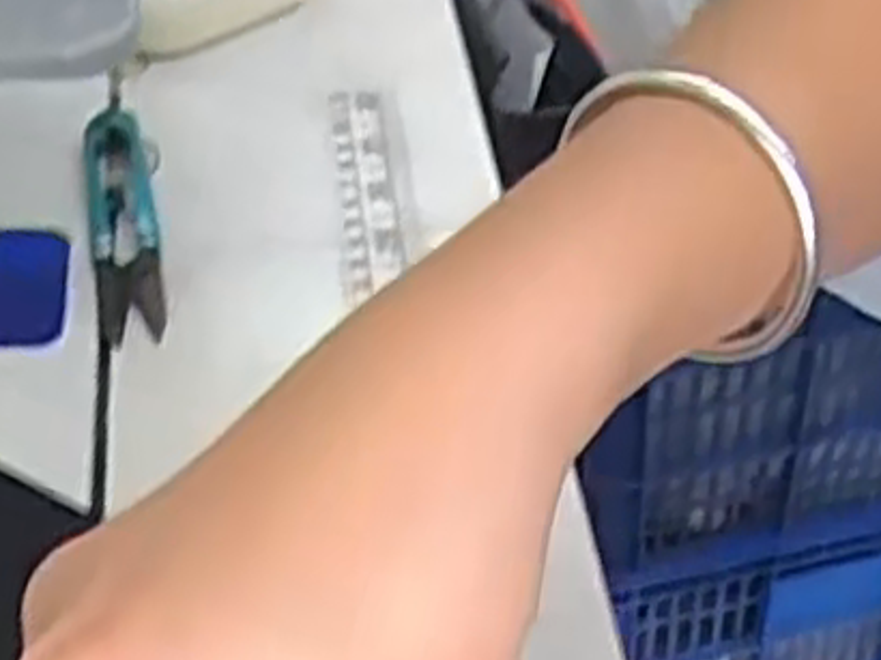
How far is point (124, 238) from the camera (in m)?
0.427
